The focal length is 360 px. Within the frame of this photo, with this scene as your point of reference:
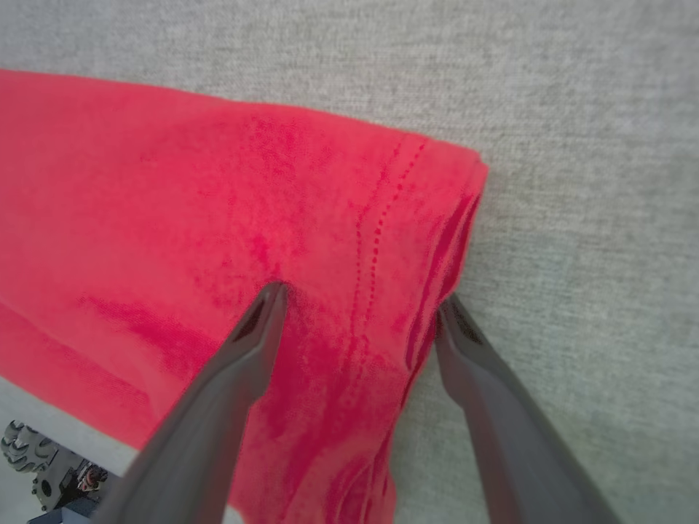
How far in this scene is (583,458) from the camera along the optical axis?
89 millimetres

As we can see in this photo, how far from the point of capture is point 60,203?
0.428ft

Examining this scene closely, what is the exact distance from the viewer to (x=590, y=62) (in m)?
0.078

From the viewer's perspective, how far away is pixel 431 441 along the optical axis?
0.103m

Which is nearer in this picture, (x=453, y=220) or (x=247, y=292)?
(x=453, y=220)

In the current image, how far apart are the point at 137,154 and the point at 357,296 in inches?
3.45

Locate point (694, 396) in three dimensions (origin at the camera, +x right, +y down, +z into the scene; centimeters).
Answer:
(7.8, 3.0, 7.9)

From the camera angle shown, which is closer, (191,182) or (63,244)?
(191,182)

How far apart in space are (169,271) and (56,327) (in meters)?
0.067

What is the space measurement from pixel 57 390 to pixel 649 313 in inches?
8.39

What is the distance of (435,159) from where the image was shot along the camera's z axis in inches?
3.32

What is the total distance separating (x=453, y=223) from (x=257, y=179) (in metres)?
0.057

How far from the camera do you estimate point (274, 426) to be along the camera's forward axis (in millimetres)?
109

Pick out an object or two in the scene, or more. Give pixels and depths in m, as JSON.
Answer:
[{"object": "garment", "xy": [132, 181], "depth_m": 0.118}]

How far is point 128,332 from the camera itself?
128 mm

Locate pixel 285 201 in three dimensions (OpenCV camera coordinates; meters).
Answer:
(-0.018, -0.017, 0.101)

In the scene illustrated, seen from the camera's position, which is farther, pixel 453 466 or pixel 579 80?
pixel 453 466

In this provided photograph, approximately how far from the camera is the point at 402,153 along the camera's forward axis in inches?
3.39
